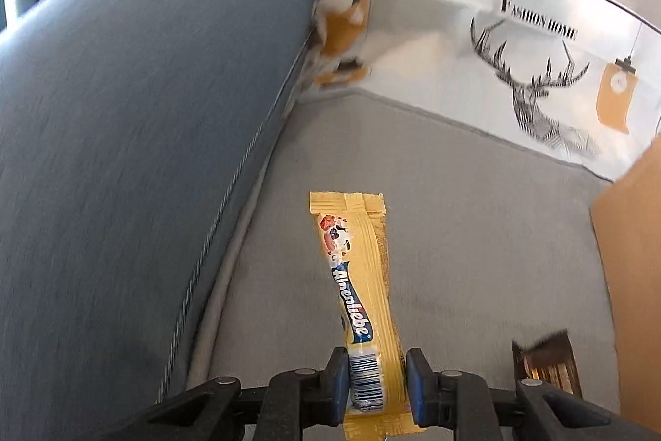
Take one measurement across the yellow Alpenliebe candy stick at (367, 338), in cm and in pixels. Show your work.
Physical size ≈ 10.9 cm
Edge pixels: (342, 193), (385, 438)
Apparent size = √((385 − 342)² + (438 − 193)²) = 249 px
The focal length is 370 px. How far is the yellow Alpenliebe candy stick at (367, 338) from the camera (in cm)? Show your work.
Distance from the camera = focal length × physical size ÷ apparent size = 370 × 10.9 ÷ 249 = 16.2 cm
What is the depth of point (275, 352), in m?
0.207
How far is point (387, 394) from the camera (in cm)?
13.8
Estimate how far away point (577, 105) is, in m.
0.423
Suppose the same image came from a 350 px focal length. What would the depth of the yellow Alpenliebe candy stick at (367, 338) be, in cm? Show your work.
Distance from the camera = focal length × physical size ÷ apparent size = 350 × 10.9 ÷ 249 = 15.3 cm
